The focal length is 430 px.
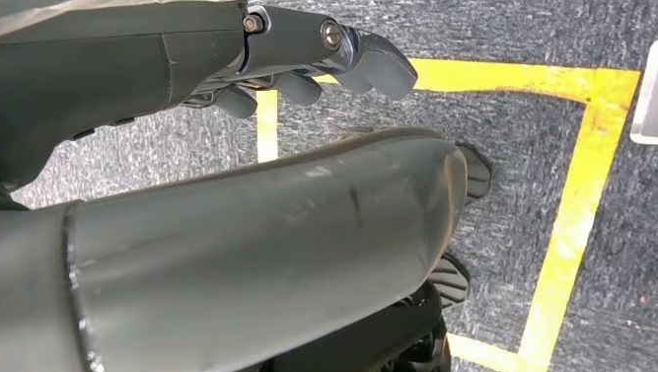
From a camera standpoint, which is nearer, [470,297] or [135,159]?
[470,297]

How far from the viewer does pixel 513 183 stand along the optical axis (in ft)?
1.92

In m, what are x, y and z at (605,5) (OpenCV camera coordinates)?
(0.302, -0.198, 0.491)

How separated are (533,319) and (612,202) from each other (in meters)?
0.20

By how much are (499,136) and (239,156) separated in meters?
0.44

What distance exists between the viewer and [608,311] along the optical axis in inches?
23.11

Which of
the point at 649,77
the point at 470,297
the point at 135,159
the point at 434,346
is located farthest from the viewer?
the point at 135,159

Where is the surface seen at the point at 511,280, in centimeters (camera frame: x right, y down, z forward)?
(26.0, 13.6, 62.9)

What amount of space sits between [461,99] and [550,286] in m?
0.29

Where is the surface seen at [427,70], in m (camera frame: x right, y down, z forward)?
(0.133, -0.157, 0.596)

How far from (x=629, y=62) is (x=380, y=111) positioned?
29.8 cm

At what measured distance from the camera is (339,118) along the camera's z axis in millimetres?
676

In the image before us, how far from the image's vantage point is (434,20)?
0.57 m

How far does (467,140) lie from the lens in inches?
23.57

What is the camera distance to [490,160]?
1.938 ft

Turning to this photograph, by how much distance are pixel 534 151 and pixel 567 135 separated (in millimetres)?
41

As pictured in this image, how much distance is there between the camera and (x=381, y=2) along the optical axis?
0.59m

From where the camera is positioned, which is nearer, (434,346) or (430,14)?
(434,346)

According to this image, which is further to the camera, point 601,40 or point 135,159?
point 135,159

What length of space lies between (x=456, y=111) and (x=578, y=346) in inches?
14.70

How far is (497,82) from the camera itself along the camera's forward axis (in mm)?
560

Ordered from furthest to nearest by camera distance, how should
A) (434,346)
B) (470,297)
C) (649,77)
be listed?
1. (470,297)
2. (649,77)
3. (434,346)

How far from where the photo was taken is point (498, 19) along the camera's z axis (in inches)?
21.21
